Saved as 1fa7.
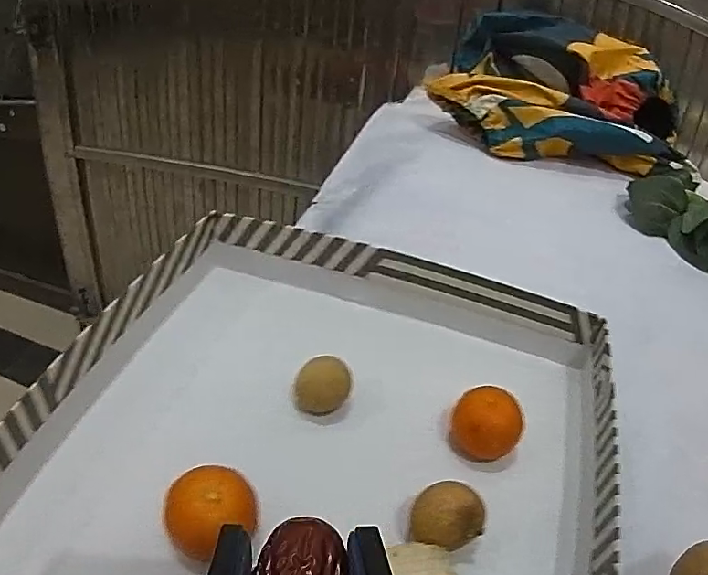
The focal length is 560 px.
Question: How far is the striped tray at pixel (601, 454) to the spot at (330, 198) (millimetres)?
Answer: 316 mm

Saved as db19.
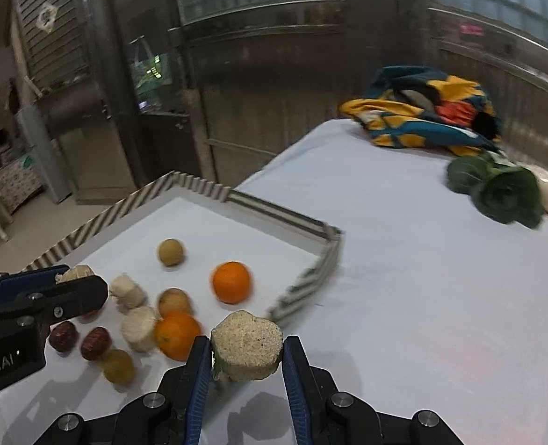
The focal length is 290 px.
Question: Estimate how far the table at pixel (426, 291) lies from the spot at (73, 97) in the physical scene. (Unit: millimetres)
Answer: Straight line: 2153 mm.

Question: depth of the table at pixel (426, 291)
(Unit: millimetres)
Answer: I'd estimate 215 mm.

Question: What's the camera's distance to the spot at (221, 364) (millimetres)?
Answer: Approximately 108 mm.

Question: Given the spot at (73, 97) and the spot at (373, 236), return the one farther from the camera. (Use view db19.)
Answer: Farther: the spot at (73, 97)

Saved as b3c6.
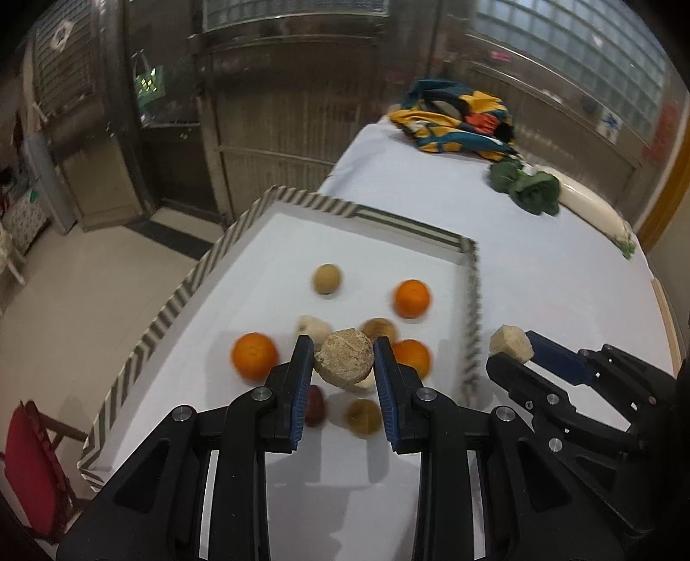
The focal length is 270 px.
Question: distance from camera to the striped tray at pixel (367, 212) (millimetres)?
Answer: Maybe 263 mm.

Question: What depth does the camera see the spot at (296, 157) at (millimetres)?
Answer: The depth is 854 mm.

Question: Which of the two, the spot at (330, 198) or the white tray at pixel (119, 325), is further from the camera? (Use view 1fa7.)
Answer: the spot at (330, 198)

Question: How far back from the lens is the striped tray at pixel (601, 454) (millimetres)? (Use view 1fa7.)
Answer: Around 216 mm.

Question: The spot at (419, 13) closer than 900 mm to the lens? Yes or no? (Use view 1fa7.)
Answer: Yes

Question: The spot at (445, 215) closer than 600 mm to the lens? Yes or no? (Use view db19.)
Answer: Yes

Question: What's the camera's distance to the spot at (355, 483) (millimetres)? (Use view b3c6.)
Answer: Close to 136 mm.

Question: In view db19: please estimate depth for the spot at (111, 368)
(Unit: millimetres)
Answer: Estimated at 146 mm.

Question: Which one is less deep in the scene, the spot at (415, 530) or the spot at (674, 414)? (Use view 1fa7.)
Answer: That would be the spot at (415, 530).

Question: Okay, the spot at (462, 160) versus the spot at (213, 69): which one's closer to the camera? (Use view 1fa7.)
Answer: Pretty sure it's the spot at (462, 160).

